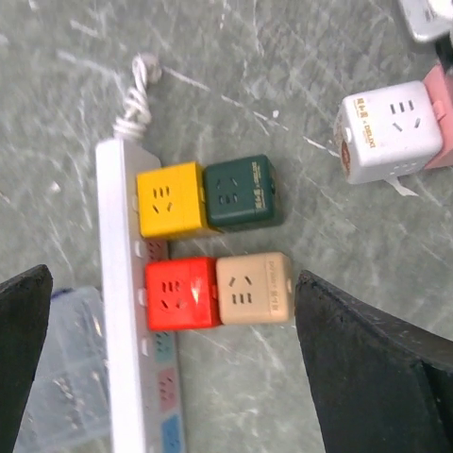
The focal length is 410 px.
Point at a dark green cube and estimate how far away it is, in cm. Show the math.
Location: (242, 195)
Edge pixels: (235, 159), (246, 228)
Apparent span = √((246 − 235)² + (228 − 159)²) = 70 px
Real span ≈ 6.0 cm
Depth = focal length × real span ÷ apparent span = 410 × 6.0 ÷ 70 = 35.1 cm
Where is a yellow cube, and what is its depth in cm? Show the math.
Location: (172, 212)
Edge pixels: (166, 167), (179, 237)
Apparent span = √((179 − 166)² + (237 − 167)²) = 71 px
Real span ≈ 6.3 cm
Depth = focal length × real span ÷ apparent span = 410 × 6.3 ÷ 71 = 36.4 cm
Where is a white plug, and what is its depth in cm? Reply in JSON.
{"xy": [389, 139], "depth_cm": 28.7}
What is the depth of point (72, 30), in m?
0.50
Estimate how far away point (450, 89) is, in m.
0.27
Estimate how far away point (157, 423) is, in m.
0.34
